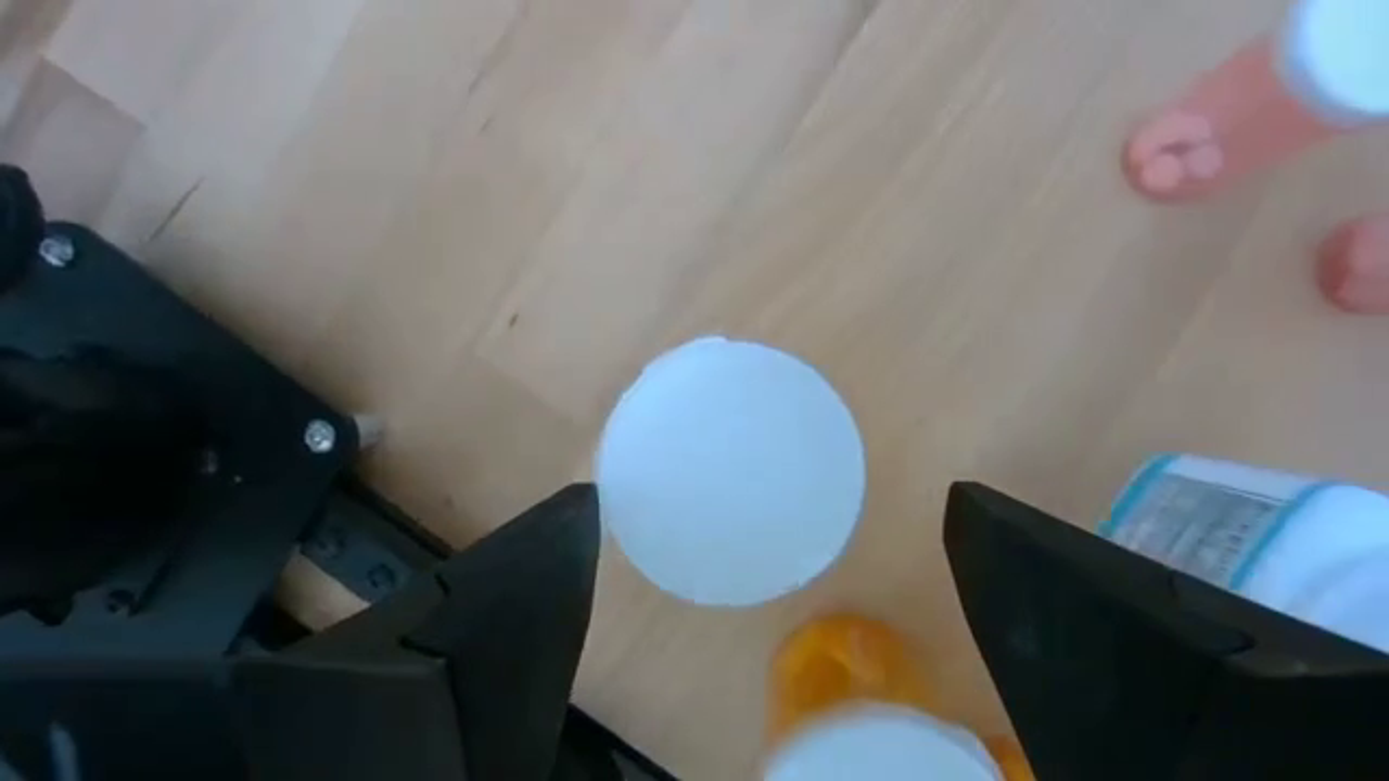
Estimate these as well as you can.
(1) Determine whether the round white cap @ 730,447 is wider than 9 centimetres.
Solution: No.
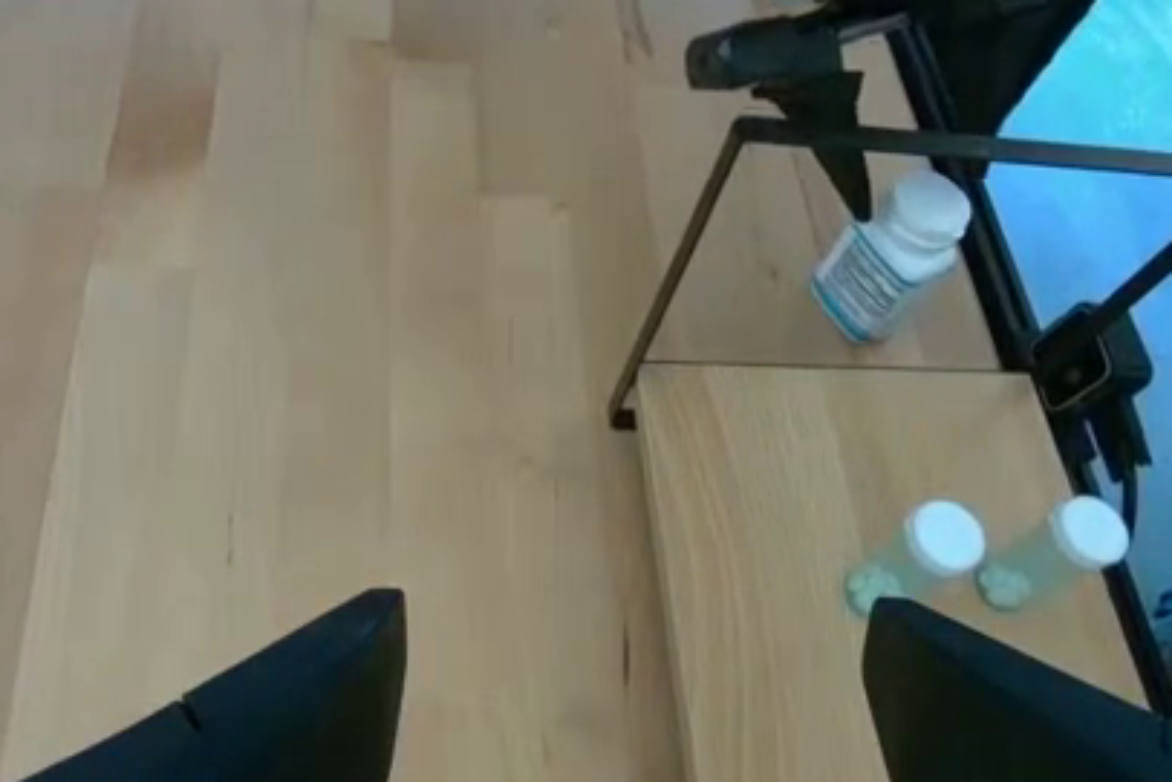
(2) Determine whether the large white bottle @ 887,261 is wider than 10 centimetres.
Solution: No.
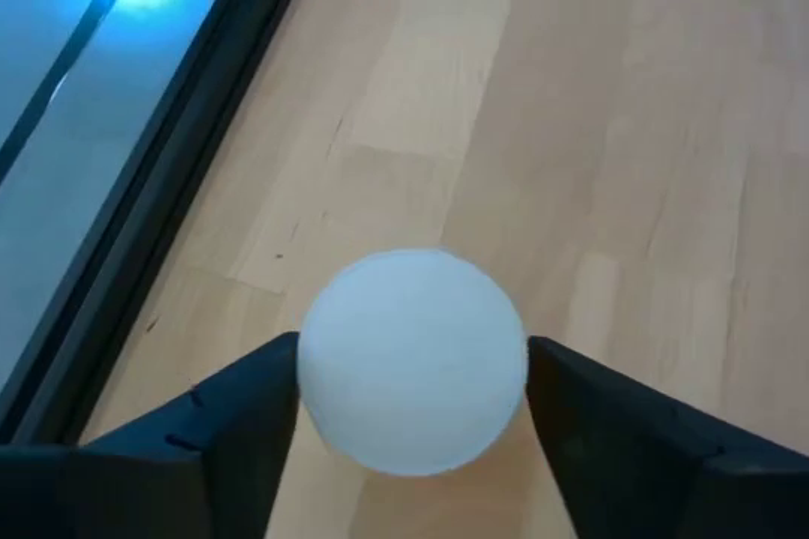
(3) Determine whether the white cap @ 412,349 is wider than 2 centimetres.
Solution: Yes.
